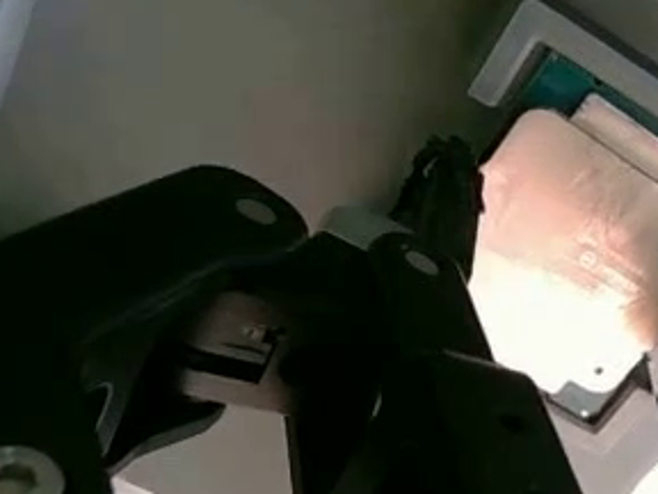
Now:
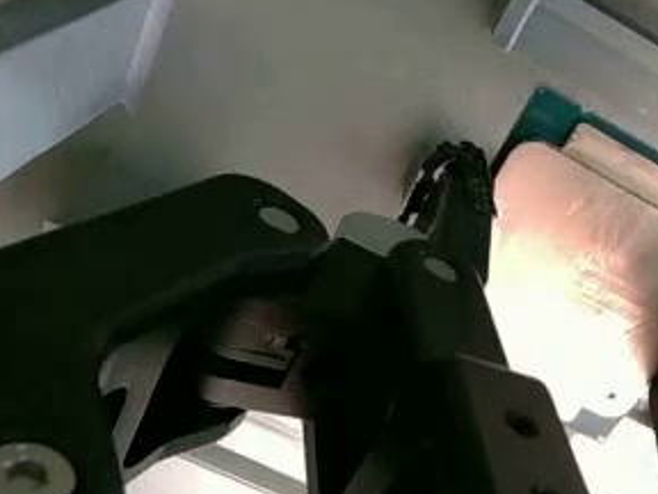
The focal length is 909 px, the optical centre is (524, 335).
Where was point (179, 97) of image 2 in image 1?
[43, 137]
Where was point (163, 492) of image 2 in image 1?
out of view
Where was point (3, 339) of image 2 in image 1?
on the gripper
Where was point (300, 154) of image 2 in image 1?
hidden
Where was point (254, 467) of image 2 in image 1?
out of view
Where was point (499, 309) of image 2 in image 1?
out of view
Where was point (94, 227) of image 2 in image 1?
on the gripper
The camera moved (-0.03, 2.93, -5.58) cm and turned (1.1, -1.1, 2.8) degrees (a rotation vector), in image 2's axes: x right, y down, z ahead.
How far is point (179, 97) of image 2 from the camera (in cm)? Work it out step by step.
Same point in image 1: (43, 137)
Lens distortion: small
Without the rotation = (43, 137) rotated by (-1.1, 1.1, -2.8) degrees = (58, 180)
Shift in x = 58 - 179 = -121 px
Pixels from centre = 58 - 524 = -466 px
Depth = (focal length * move right - pixels from centre * move ahead) / shift = (909 * (-0.03) - (-466) * (-5.58)) / (-121) = (-27.27 - 2600.28) / (-121) = -2627.55 / (-121) = 21.7 cm
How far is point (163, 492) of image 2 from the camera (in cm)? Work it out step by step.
Same point in image 1: out of view, so can't triangulate
Depth ≈ 28.5 cm
